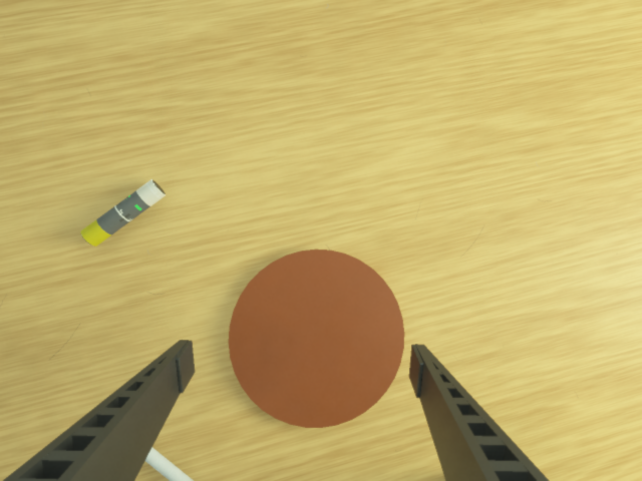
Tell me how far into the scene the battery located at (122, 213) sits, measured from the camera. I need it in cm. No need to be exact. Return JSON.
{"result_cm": 18}
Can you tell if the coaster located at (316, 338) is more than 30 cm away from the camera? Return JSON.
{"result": false}
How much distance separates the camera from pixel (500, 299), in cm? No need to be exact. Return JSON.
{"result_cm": 21}
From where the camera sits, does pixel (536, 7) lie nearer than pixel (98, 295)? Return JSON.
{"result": false}
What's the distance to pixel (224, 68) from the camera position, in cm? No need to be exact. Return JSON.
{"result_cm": 20}
